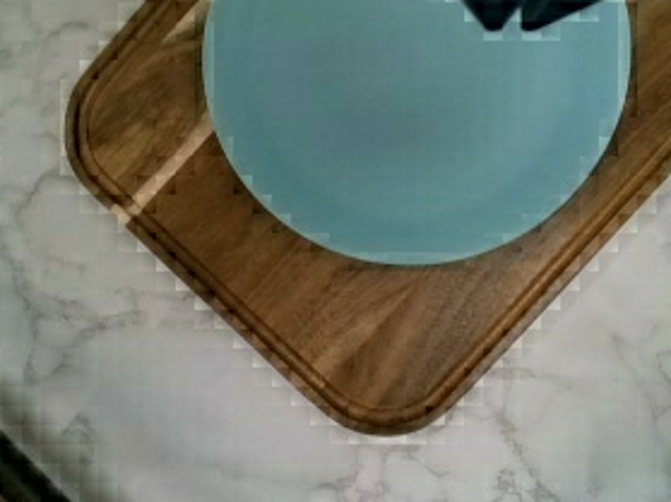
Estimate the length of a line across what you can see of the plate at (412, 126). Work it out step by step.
Actual size ≈ 24.5 cm
Opposite edges: (204, 45), (597, 159)
Apparent size = sqrt((597 - 204)^2 + (159 - 45)^2) = 409 px
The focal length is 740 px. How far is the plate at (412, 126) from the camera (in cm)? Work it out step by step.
Depth = focal length * actual size / apparent size = 740 * 24.5 / 409 = 44.3 cm
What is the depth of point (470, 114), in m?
0.452
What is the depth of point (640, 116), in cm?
44.9
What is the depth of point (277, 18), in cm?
46.5
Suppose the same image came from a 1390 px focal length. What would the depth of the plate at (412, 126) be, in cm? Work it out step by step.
Depth = focal length * actual size / apparent size = 1390 * 24.5 / 409 = 83.3 cm
